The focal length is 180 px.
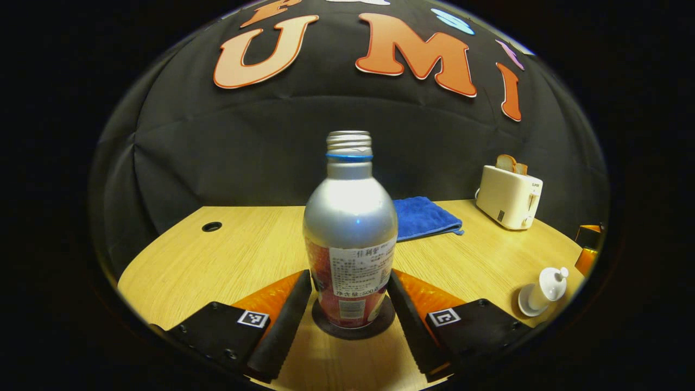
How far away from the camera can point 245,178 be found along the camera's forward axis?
0.41m

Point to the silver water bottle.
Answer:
[350,228]

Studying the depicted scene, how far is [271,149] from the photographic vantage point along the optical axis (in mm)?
381

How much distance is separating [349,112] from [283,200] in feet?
1.01

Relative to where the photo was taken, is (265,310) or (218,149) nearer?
(265,310)

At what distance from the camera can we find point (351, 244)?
0.248 ft

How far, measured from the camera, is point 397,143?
1.338ft

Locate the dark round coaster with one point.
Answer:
(353, 332)

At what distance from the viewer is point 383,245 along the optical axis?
0.08 meters

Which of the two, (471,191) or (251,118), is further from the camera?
(471,191)

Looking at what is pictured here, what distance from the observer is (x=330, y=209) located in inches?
3.06

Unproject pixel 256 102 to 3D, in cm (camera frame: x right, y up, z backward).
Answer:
(-21.6, 26.1, -31.5)

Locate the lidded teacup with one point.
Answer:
(547,283)

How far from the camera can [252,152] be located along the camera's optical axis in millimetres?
378

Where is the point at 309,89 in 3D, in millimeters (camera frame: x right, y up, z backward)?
(-83, 281, -318)

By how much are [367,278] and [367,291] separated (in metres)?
0.02

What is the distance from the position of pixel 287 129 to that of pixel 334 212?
1.208ft

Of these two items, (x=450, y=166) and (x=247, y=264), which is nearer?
(x=247, y=264)

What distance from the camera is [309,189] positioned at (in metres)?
0.45

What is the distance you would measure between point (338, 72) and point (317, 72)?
49 millimetres
